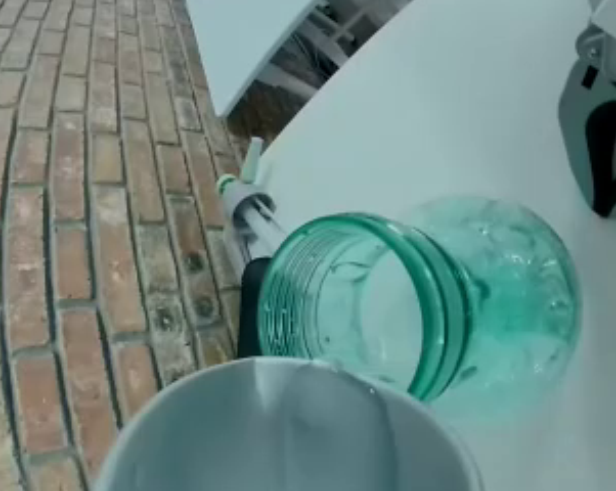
The surface at (230, 356) appears at a camera distance of 15.6 in.
Judging by eye, the surface at (158, 385) is 12.5 in from the camera.
The z-distance from the camera to the surface at (512, 406) is 8.6 in.
Between the surface at (80, 250) and the surface at (230, 356), the distance is 9.8 in.
Seen from the camera, the surface at (80, 250) lies at a depth of 13.9 in.
The z-distance from the camera to the surface at (46, 354) is 10.2 in.
The surface at (449, 168) sits 12.2 in from the camera.
The camera is separated from the surface at (308, 88) by 25.0 in.
